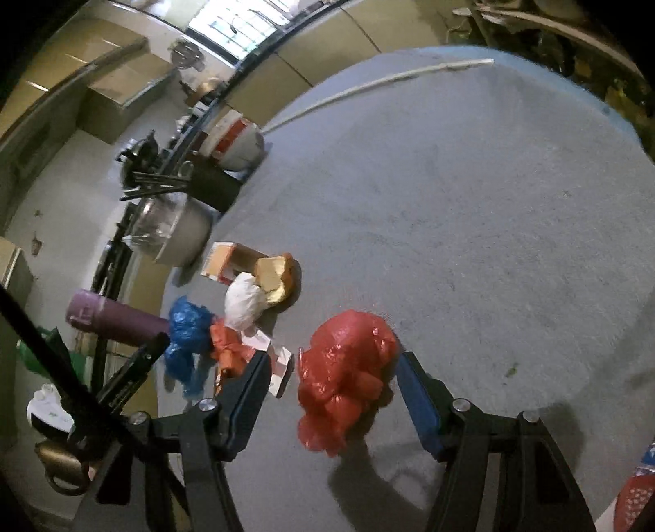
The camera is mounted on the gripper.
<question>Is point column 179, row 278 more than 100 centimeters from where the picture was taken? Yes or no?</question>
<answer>No.</answer>
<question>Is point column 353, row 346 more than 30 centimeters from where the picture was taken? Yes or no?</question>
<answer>No.</answer>
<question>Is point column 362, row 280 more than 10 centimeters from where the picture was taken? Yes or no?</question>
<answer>Yes.</answer>
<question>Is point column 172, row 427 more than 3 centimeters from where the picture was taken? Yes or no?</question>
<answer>Yes.</answer>
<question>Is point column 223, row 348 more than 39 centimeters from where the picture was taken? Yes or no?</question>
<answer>No.</answer>
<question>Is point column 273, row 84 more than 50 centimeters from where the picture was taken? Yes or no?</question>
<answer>Yes.</answer>
